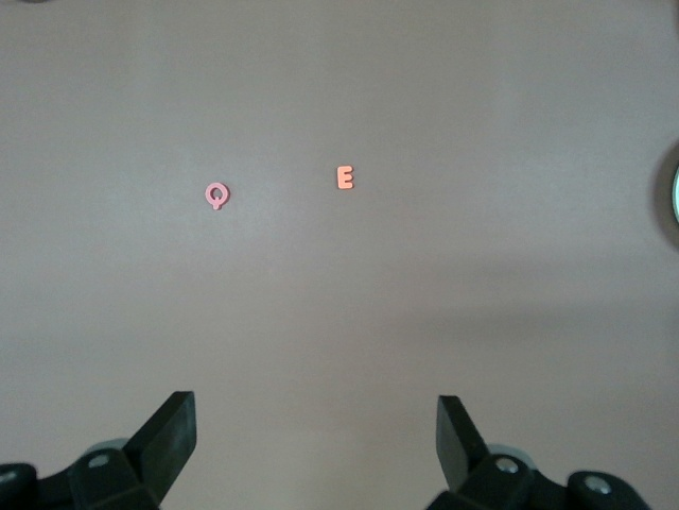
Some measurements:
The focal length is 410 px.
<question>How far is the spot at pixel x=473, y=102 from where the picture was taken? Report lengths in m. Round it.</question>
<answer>0.59 m.</answer>
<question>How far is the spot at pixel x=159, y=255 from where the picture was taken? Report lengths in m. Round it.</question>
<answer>0.62 m.</answer>
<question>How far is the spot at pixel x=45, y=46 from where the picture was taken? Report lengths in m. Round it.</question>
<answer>0.60 m.</answer>
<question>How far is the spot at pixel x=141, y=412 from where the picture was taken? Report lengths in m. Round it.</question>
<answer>0.64 m.</answer>
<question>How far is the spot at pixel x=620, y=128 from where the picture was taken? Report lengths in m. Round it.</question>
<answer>0.59 m.</answer>
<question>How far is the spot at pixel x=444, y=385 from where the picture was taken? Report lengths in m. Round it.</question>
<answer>0.62 m.</answer>
